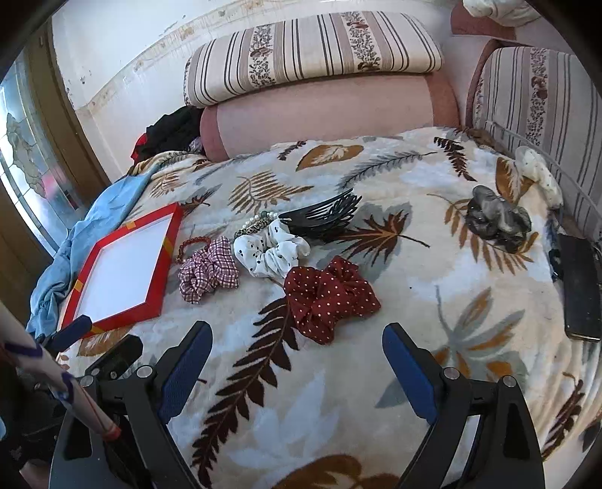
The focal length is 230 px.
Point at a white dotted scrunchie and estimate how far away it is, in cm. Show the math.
Pixel: (270, 252)
Edges: (246, 270), (289, 232)
Apparent size = sqrt((289 - 246)**2 + (270 - 232)**2) = 57 px
Real size ~ 6.6 cm
Depth = focal length * real size / apparent size = 230 * 6.6 / 57 = 26.6 cm
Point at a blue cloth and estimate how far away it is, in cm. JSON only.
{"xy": [113, 204], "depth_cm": 59.3}
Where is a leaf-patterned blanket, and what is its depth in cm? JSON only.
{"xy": [281, 410], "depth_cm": 16.4}
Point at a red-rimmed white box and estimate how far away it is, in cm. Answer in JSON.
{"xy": [122, 279], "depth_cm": 32.4}
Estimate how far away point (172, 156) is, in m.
0.659
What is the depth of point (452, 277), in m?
0.207
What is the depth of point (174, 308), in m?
0.265
